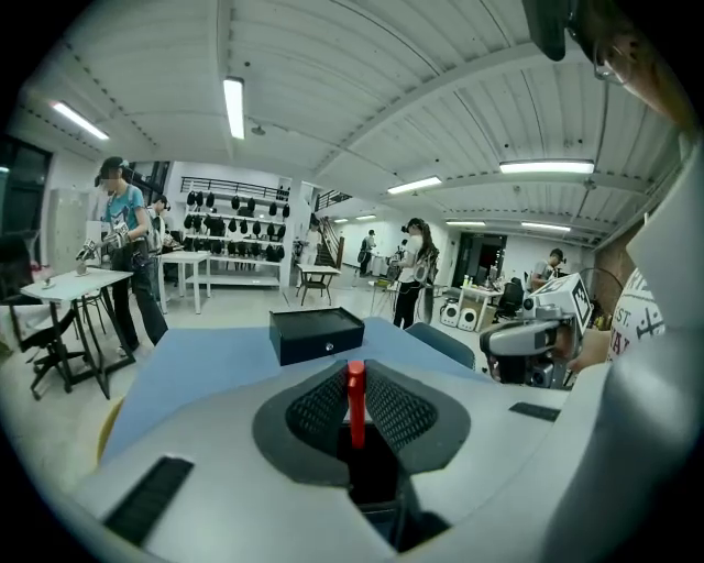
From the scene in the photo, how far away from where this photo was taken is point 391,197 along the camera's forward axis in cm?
399.2

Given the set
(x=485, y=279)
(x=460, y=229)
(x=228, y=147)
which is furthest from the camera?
(x=460, y=229)

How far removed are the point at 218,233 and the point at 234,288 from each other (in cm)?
103.6

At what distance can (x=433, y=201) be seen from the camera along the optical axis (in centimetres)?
381.7

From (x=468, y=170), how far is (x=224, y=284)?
16.358ft

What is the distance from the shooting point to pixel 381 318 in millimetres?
700

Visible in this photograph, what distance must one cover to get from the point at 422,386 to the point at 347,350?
409 millimetres

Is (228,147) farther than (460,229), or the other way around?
(460,229)

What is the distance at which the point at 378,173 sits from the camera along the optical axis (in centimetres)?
299.7

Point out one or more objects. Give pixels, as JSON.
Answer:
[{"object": "red pen", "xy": [355, 423]}]

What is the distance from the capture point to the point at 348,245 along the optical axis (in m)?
4.768

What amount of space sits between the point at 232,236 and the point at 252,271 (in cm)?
99.5

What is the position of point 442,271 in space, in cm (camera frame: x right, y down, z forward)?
(273.4, -30.7, 468.6)

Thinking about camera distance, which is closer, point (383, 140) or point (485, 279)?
point (383, 140)

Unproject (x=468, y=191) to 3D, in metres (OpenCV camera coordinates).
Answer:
(2.456, -1.909, 2.874)

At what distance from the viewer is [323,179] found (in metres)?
3.361

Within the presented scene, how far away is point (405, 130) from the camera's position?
5.656 ft

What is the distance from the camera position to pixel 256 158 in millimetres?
2647
